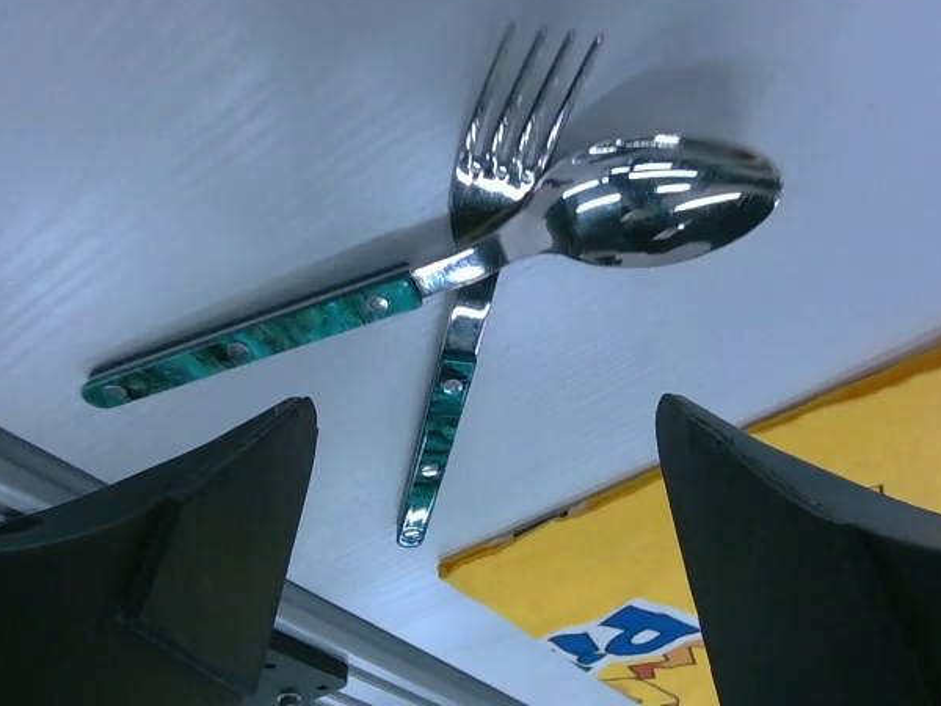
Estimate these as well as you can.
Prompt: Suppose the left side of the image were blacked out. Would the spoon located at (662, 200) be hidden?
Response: No

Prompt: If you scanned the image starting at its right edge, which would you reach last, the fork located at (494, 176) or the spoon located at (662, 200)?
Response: The fork

